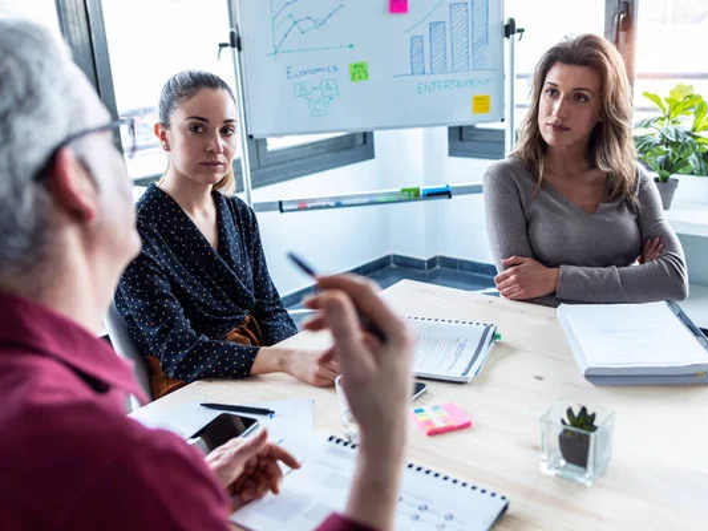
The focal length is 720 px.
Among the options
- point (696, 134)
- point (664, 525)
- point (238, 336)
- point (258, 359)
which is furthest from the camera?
point (696, 134)

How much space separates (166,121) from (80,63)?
1.08m

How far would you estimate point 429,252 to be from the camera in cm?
419

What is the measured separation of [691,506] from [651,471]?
0.29 feet

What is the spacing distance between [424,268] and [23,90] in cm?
368

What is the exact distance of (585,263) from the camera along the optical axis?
194 cm

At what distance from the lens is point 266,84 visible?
2.77m

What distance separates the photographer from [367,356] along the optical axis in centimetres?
65

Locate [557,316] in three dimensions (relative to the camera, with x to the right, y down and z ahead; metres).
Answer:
(0.45, 0.11, 1.59)

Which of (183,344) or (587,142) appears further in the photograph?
(587,142)

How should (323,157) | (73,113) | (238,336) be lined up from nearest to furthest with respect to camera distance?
(73,113) < (238,336) < (323,157)

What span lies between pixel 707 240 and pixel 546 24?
129 cm

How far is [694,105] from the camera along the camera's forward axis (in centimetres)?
290

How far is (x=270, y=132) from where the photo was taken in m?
2.83

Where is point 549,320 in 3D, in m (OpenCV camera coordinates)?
(0.43, 0.12, 1.58)

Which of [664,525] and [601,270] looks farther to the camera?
[601,270]

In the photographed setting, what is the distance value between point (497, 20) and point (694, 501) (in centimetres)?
227

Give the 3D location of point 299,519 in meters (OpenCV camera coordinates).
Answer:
(-0.07, 0.33, 0.94)

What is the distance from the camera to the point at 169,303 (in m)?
1.54

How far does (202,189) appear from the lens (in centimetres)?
181

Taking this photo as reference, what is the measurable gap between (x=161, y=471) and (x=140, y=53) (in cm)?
268

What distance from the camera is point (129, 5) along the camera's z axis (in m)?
2.85

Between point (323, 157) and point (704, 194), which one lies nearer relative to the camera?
point (704, 194)
